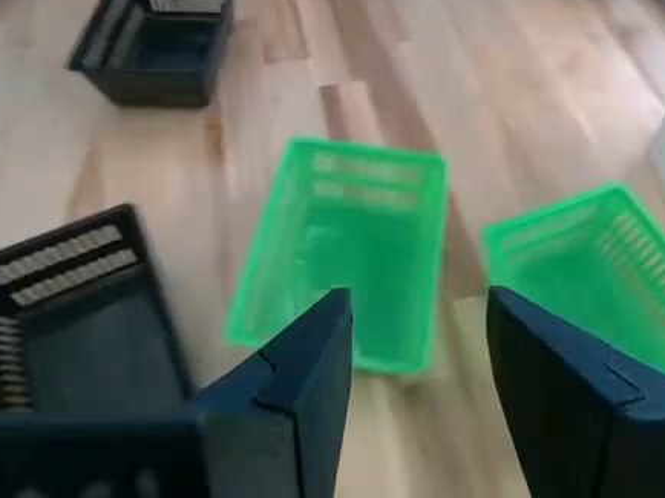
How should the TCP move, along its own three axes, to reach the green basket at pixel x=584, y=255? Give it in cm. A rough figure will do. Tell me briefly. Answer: You'd move 15 centimeters right, 10 centimeters down and 25 centimeters forward.
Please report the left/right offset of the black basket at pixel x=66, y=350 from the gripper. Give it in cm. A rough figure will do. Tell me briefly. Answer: Roughly 21 centimeters left.
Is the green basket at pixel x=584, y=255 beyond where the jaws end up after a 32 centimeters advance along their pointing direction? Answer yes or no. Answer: No
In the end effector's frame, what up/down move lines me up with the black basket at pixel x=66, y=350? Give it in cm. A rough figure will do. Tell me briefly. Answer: It's 13 centimeters down.
